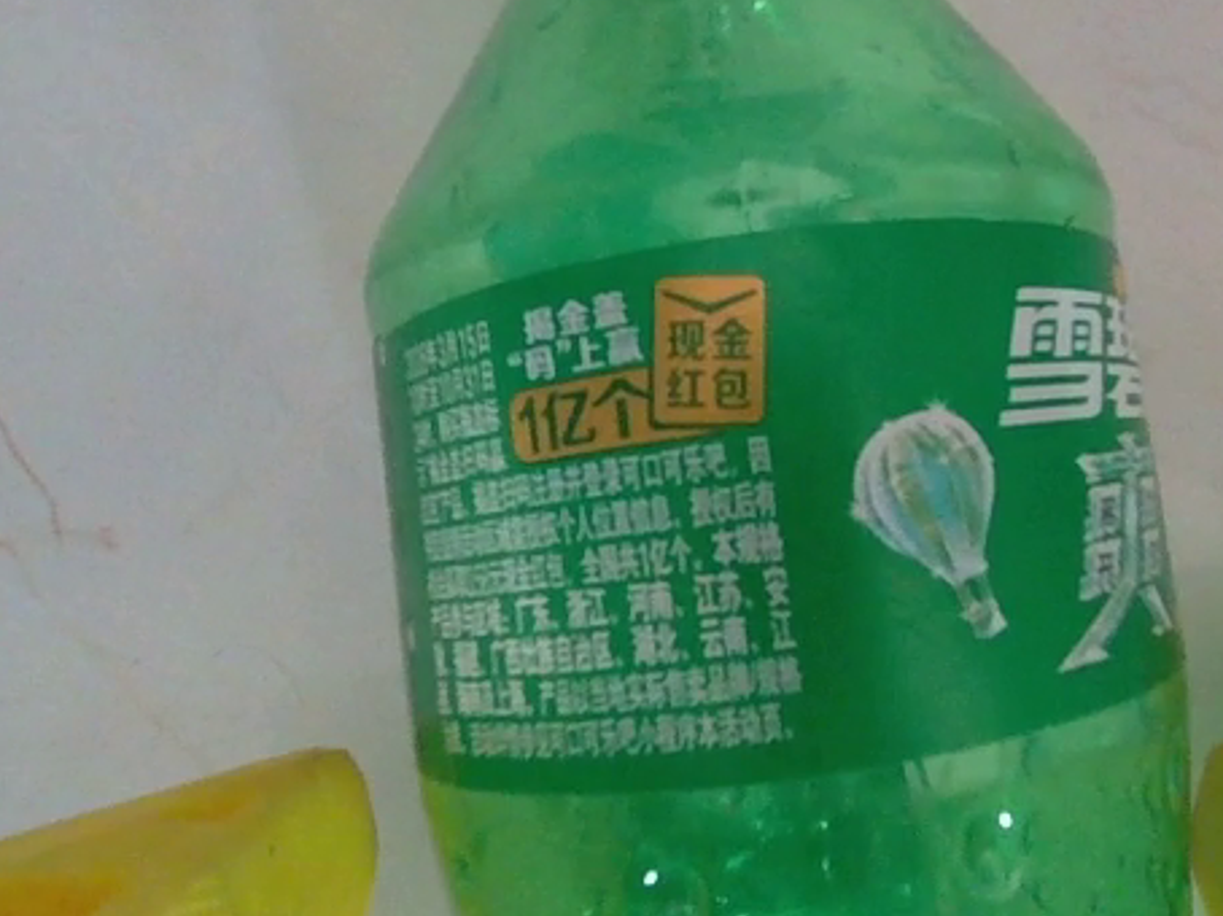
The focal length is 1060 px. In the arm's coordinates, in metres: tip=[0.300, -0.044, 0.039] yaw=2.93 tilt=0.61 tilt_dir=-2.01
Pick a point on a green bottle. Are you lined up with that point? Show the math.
Green bottle: pixel (790, 545)
Where the gripper would land if it went straight down: (781, 802)
Offset right in the image ≈ -0.005 m
Offset up in the image ≈ 0.022 m
Image right, in the arm's axes = (cos(yaw), sin(yaw)) = (cos(2.93), sin(2.93)) = (-0.978, 0.210)
Image up, in the arm's axes = (-sin(yaw), cos(yaw)) = (-0.210, -0.978)
Move = offset right × image right + offset up × image up = -0.005 × (-0.978, 0.210) + 0.022 × (-0.210, -0.978) = (0.000, -0.023) m
Goal = tip + move = (0.300, -0.044) + (0.000, -0.023) = (0.300, -0.067) m
Distance to move = √(0.000² + (-0.023)²) = 0.023 m
Lined up (within 0.02 m)? 0.023 ≥ 0.02, so no
